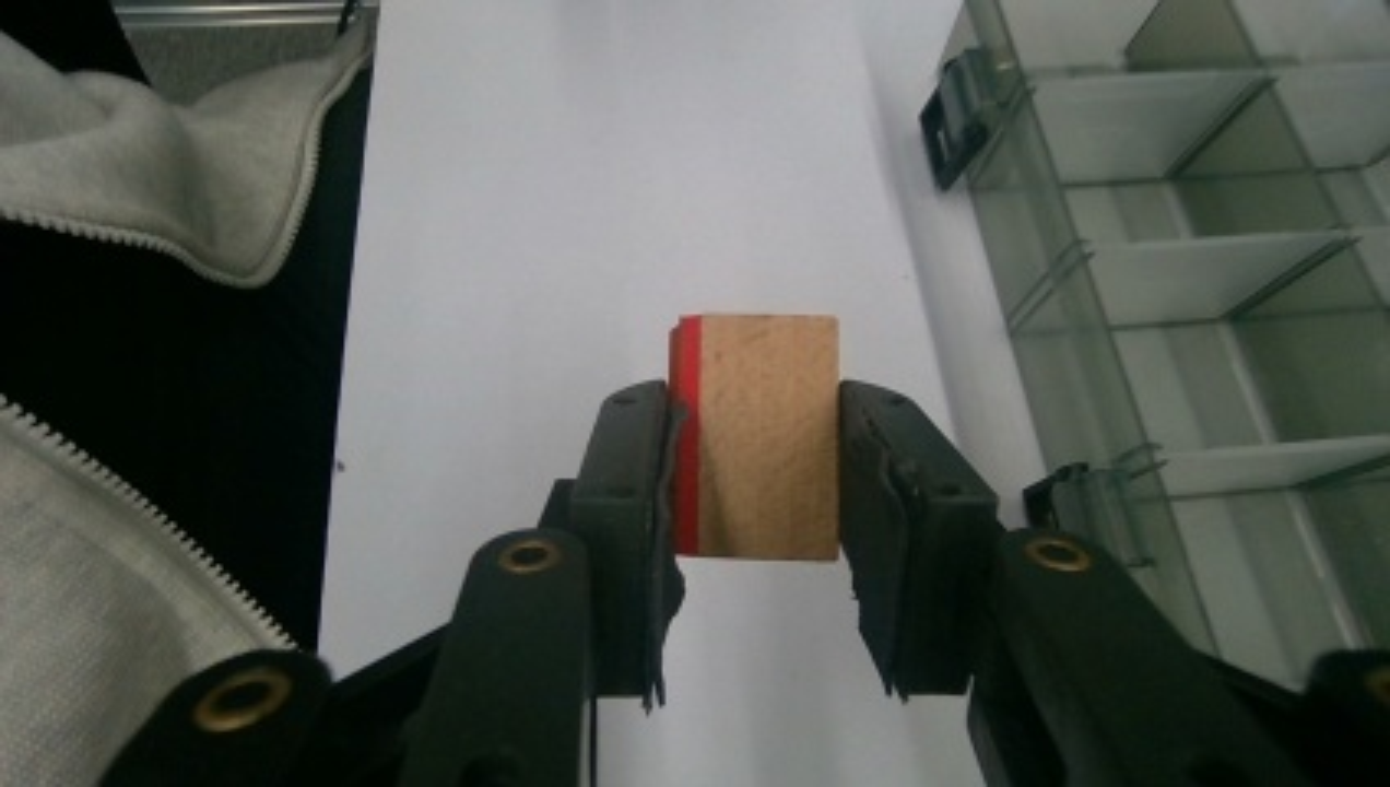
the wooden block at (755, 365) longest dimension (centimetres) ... 2.9
